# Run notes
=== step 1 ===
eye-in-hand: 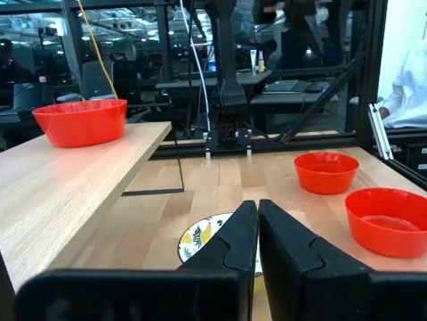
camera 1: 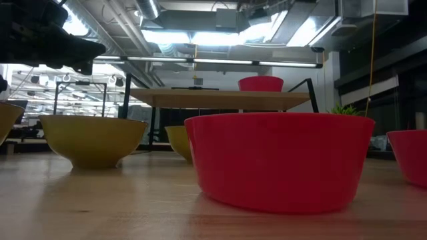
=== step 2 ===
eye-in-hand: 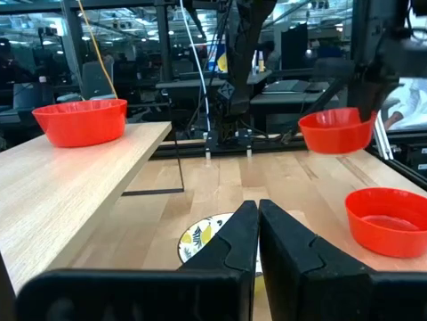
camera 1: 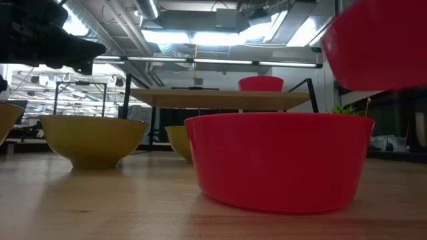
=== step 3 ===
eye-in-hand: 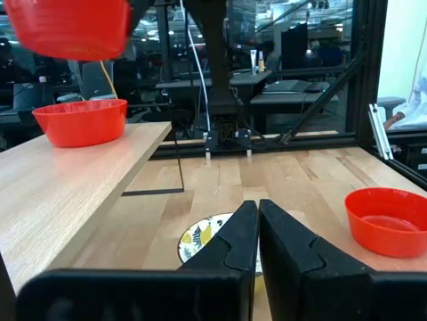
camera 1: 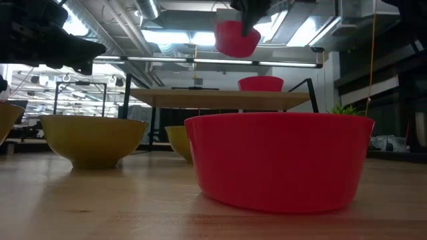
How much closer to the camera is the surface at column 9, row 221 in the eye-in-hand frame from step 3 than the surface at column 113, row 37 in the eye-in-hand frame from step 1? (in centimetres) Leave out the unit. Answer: 289
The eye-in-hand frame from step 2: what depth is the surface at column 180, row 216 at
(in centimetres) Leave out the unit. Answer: 49
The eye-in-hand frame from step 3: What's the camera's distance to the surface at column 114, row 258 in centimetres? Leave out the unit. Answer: 40
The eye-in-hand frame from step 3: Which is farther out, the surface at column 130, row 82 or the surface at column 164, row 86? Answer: surface at column 130, row 82
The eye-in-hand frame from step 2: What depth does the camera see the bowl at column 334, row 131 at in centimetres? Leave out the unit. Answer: 42
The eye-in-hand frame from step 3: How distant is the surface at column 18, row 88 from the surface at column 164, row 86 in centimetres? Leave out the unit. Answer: 187
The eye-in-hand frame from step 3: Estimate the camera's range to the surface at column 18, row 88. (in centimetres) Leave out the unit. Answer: 251
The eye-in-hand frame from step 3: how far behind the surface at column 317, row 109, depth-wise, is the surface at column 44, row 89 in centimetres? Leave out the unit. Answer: 215
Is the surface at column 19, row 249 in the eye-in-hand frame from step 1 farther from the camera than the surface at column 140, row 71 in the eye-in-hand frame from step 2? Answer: nope
